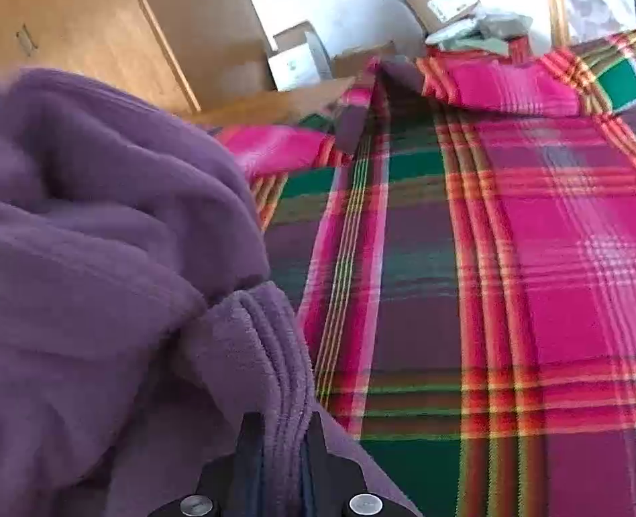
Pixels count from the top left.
The depth of the bed @ (590, 326) is fourteen centimetres.
The estimated distance from the purple fleece @ (87, 259) to the bed @ (590, 326) is eighteen centimetres.
Of the two, the purple fleece @ (87, 259) and the point at (449, 151), the one nearest the camera is the purple fleece @ (87, 259).
Between the point at (7, 186) and the point at (619, 204), the distance is twenty-seven centimetres.
The point at (343, 420) lies at roughly fourteen centimetres from the camera.
From the viewpoint of this photo, the point at (7, 186) is nine centimetres away.
Of the point at (356, 194) and the point at (324, 149), the one nearer the lens is the point at (356, 194).
The z-distance from the camera to the point at (287, 54) is one hundred twenty-four centimetres.
